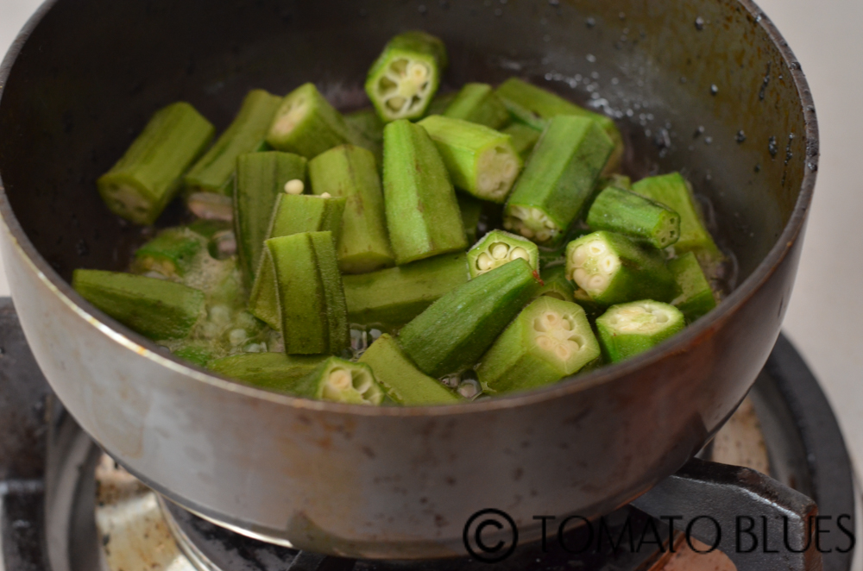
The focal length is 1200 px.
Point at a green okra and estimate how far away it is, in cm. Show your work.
Position in the image: (418, 196)
Edge pixels: (402, 120), (431, 256)
Size in pixels = √((431 - 402)² + (256 - 120)²) = 139 px
Actual size ≈ 3.5 cm
Depth = focal length · actual size / size in pixels = 1200 · 3.5 / 139 = 30.2 cm
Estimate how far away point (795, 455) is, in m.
0.32
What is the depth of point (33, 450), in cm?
30.5
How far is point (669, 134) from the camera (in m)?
0.34
